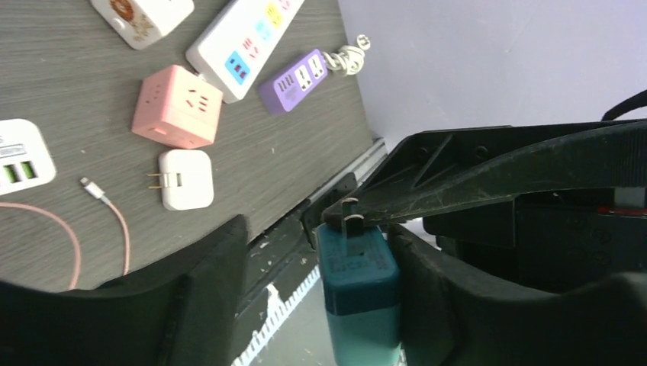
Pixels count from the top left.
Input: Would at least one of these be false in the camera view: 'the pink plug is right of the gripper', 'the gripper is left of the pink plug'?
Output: yes
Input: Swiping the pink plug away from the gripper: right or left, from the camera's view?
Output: left
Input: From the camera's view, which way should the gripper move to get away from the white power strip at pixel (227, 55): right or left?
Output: right
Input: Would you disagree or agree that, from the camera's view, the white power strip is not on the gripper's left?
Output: disagree
